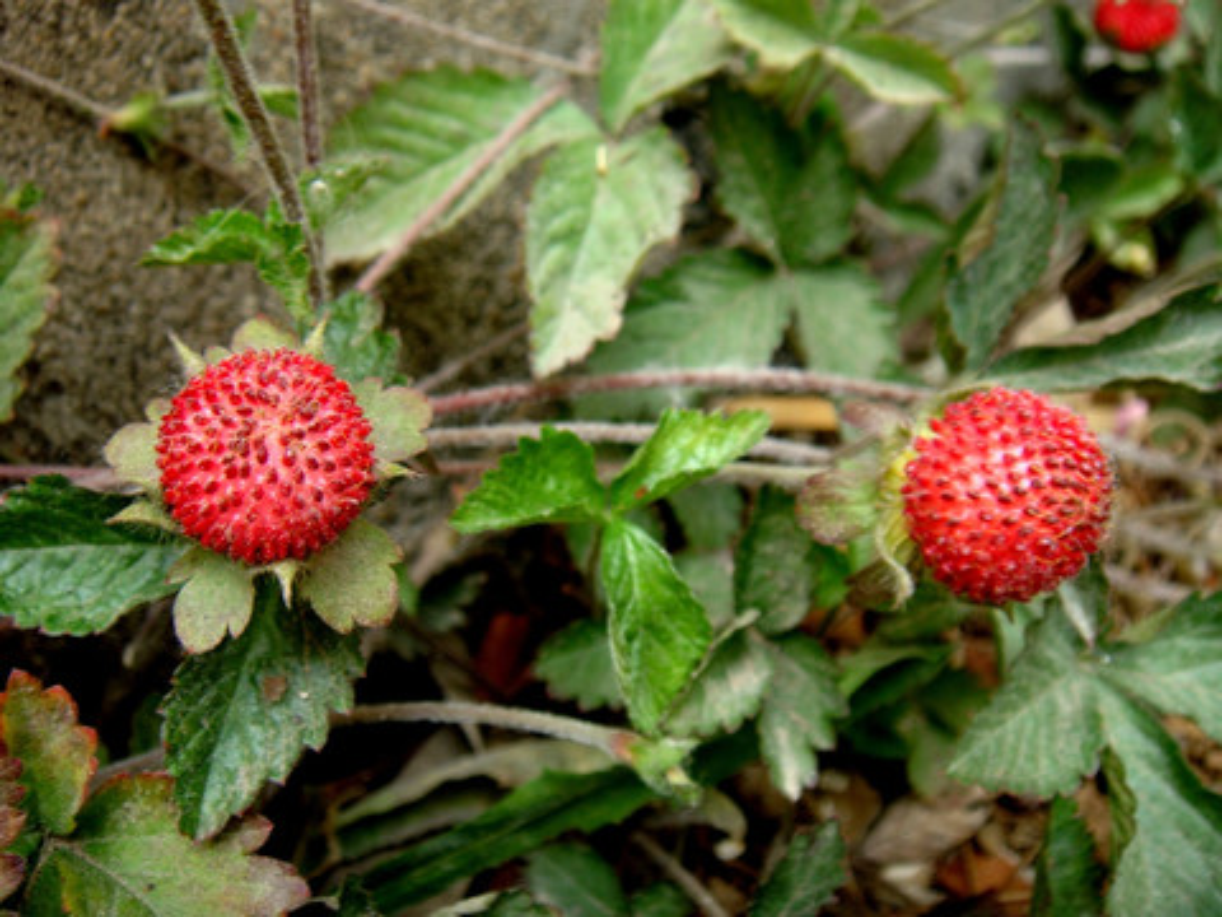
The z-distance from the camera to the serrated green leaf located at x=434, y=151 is 12.1 centimetres.
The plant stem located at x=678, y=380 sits 11.9 centimetres from the camera.
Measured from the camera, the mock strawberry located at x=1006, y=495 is 9.9 centimetres away.
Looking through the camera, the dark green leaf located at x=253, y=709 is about 9.6 centimetres away.
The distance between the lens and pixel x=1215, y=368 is 10.7 centimetres.
